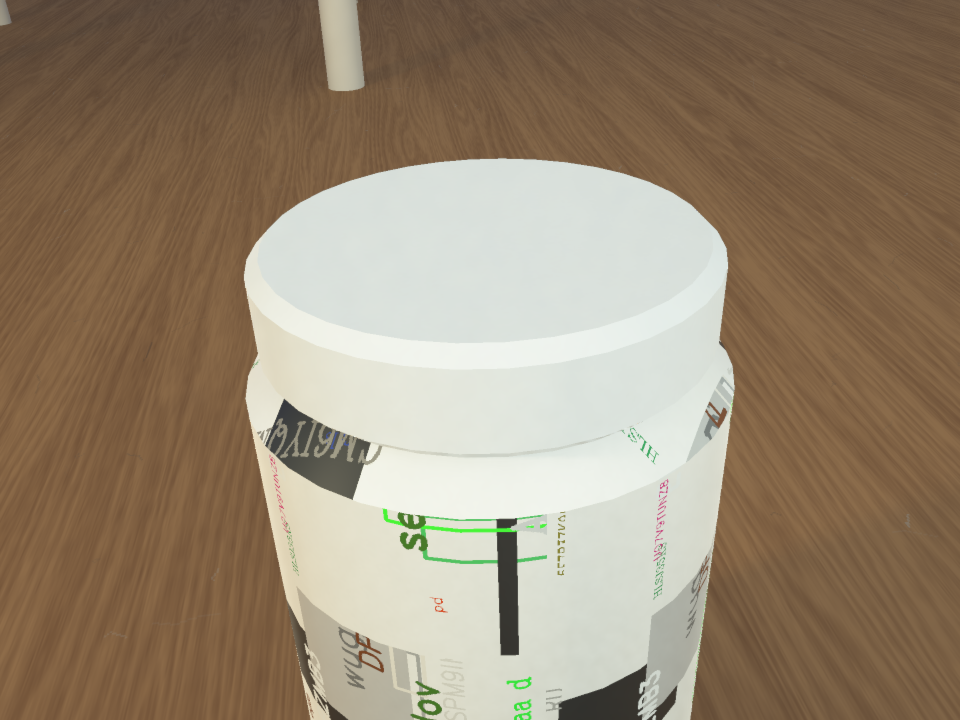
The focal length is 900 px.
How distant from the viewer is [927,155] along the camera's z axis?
51.7 cm

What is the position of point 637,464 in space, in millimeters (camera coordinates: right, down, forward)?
(18, 12, 105)

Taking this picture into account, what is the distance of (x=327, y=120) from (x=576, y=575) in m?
0.56

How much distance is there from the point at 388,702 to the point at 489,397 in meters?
0.05

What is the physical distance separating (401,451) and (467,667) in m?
0.03

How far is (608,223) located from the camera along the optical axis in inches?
4.73

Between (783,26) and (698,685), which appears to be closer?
(698,685)

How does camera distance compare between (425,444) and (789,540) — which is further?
(789,540)

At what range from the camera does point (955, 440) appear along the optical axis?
0.29 m

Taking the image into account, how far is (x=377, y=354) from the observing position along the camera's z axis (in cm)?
9.5

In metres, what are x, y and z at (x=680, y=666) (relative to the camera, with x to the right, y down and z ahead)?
(0.029, 0.045, 0.132)

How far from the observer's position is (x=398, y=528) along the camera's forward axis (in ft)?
0.34

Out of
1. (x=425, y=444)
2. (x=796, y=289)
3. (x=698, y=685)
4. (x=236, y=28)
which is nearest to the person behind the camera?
(x=425, y=444)

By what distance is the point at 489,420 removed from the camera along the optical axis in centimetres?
9.7

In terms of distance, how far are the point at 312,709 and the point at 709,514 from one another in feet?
0.23

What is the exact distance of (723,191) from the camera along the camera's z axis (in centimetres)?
47.9

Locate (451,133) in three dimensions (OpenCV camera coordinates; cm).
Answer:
(-1.9, -14.8, 58.4)

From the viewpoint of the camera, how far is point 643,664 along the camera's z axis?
12.2 centimetres

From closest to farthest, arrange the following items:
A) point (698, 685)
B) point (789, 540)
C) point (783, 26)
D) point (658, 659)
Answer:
point (658, 659)
point (698, 685)
point (789, 540)
point (783, 26)

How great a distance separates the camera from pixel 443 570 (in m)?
0.10

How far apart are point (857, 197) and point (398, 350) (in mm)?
432

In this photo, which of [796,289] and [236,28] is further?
[236,28]

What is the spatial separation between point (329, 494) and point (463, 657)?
0.089 feet
